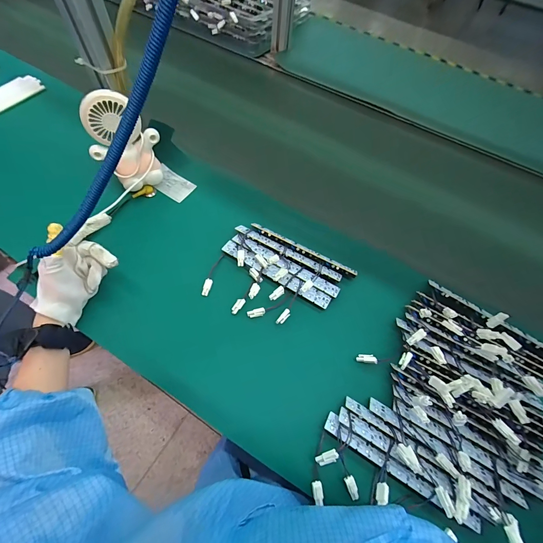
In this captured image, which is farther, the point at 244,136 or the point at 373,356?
the point at 244,136

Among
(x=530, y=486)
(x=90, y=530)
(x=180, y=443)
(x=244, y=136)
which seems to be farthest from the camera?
(x=180, y=443)

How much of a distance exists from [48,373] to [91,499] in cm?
17.0

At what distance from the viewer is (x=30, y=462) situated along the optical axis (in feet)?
0.95

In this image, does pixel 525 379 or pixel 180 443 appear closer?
pixel 525 379

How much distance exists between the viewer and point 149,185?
1.726ft

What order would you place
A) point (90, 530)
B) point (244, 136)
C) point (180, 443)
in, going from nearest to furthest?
point (90, 530)
point (244, 136)
point (180, 443)

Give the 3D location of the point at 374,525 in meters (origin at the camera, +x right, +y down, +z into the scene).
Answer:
(0.085, 0.209, 0.236)

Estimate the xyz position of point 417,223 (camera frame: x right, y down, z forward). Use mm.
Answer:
(306, -101, 603)

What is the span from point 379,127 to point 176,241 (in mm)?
507

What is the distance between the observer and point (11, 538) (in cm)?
21.5

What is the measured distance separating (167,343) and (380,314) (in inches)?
12.50

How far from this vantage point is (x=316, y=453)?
0.35 metres

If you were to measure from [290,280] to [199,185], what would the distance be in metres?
0.26

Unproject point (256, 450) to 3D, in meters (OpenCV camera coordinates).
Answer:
(-0.019, 0.223, 0.358)

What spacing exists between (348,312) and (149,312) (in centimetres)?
29.7

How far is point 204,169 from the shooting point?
57.5 centimetres

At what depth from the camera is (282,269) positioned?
0.45 meters

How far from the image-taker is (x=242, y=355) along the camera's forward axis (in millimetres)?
408

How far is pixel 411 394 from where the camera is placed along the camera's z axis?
37.6cm

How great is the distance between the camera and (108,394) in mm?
1054

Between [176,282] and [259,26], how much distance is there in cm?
75.4

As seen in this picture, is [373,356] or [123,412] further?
[123,412]
